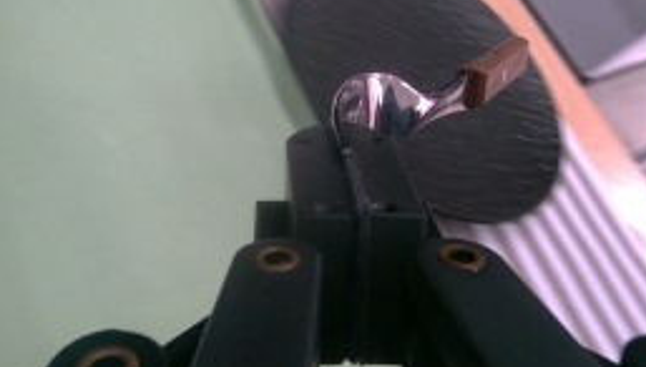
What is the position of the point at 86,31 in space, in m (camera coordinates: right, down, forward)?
(-0.117, -0.075, 0.258)

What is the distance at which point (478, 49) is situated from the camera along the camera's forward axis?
388 mm

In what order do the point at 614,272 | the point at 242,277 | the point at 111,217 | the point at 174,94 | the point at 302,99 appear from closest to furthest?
the point at 242,277 < the point at 111,217 < the point at 174,94 < the point at 302,99 < the point at 614,272

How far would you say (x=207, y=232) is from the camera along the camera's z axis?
0.797 feet

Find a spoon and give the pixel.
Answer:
(408, 99)

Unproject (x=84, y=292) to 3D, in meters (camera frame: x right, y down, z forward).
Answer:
(-0.093, 0.042, 0.208)

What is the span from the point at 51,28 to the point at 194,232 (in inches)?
4.80

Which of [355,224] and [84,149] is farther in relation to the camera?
[84,149]

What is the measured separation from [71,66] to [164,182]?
7.2cm

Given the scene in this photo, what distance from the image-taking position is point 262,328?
0.062 m

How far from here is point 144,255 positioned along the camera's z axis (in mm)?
225

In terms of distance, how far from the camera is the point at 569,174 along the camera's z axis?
40.1cm

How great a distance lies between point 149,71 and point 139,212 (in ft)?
0.250

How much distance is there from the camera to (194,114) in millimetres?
267

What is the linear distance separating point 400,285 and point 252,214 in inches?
7.11

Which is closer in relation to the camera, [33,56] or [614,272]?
[33,56]

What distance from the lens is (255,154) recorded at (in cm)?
27.3

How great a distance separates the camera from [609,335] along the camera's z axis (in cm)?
34.5
